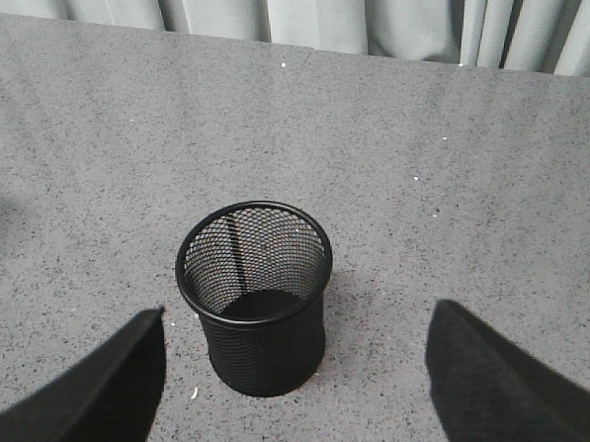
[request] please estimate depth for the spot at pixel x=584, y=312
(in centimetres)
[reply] Looks like 35.4 cm.
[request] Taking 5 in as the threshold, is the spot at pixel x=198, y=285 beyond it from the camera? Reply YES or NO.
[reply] YES
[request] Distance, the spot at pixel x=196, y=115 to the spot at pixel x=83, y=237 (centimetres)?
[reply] Approximately 19.0 cm.
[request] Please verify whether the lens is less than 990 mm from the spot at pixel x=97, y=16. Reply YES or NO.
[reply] YES
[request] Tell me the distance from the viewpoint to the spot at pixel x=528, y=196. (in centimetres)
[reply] I'd say 43.5 cm.
